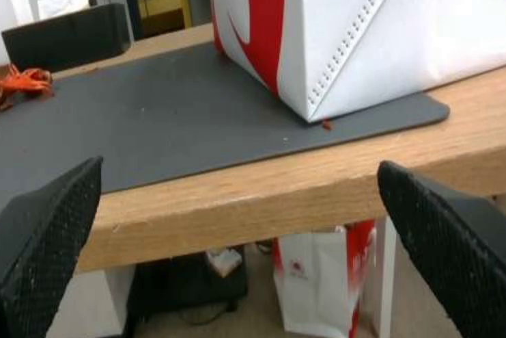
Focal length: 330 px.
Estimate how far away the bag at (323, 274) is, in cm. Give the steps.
Real size ~ 25.7 cm
Edges: (274, 265), (363, 282)
Size in the image = sqrt((363 - 274)**2 + (282 - 265)**2) = 91 px
Depth = focal length * real size / size in the image = 330 * 25.7 / 91 = 93.2 cm
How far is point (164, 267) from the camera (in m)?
1.303
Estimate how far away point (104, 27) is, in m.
0.654
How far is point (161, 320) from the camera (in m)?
1.204
